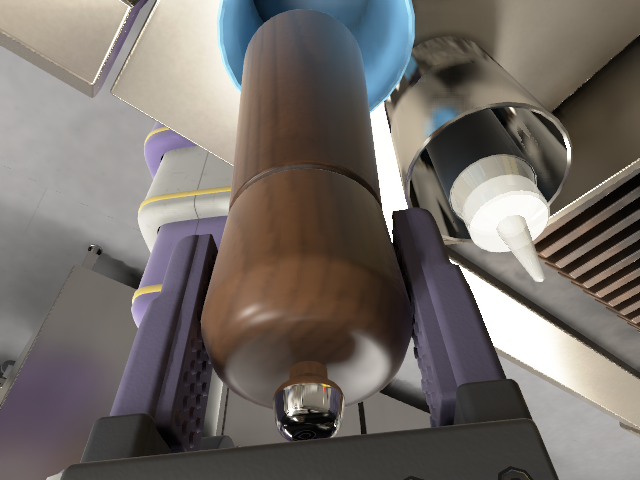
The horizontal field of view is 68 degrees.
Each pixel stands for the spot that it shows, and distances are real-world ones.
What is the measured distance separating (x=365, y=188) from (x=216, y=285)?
4.7cm

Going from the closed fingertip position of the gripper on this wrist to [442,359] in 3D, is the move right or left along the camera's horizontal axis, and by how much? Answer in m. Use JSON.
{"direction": "right", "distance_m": 0.027}

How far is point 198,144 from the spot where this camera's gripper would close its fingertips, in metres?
0.307

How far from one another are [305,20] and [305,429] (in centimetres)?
16.3

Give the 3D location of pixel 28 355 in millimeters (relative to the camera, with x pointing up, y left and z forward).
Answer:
(-302, 763, 1232)

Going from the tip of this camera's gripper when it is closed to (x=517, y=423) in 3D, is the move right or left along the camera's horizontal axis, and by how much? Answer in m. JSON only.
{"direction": "right", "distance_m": 0.032}

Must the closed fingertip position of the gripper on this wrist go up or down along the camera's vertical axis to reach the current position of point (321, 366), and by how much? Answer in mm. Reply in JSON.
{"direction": "down", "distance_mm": 25}

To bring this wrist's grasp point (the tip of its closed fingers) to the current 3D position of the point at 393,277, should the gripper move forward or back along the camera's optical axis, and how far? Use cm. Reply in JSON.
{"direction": "back", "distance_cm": 3.1}

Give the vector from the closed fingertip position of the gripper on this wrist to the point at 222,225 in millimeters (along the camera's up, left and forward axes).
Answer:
(23, 141, 570)

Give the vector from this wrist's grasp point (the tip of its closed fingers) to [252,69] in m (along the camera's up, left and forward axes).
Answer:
(0.066, 0.022, 0.049)

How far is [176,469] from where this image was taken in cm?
6.7

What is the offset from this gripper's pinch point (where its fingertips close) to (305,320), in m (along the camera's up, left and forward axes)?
(-0.014, -0.001, -0.042)

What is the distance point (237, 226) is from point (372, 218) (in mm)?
32

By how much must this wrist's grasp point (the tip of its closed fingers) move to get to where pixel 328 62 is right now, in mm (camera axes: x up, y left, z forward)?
(64, -7, 37)

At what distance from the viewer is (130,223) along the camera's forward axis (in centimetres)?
158.8

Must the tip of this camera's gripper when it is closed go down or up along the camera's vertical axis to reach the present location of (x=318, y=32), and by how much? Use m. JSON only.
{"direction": "up", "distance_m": 0.083}

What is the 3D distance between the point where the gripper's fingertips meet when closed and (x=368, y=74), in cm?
19.0

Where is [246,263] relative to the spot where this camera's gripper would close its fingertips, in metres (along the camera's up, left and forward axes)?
(-0.003, 0.011, -0.036)

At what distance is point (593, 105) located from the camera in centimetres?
37.8

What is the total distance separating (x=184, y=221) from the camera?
28.33 inches
